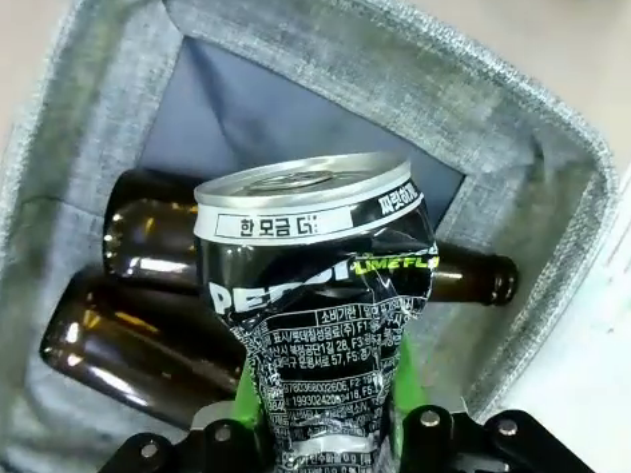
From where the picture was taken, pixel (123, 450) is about 9.8 centimeters away.
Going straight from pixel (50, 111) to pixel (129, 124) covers 6.2 centimeters.
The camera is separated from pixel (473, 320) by 24.3 centimeters.
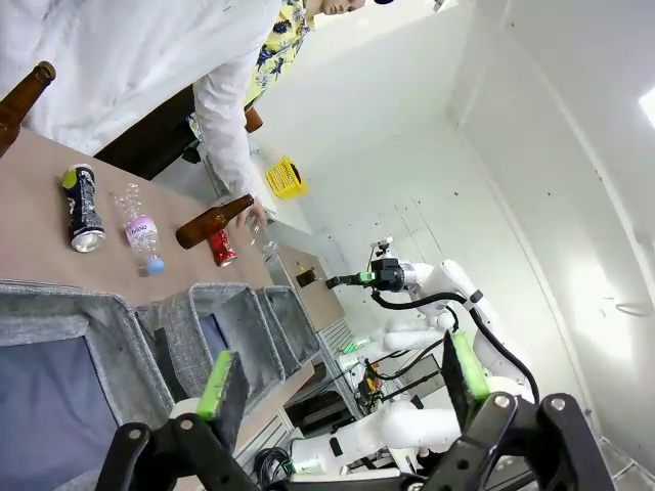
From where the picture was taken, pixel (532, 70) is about 184.7 centimeters away.
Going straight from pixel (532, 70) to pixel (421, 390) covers 252.8 centimeters.
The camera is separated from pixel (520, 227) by 294.2 centimeters.
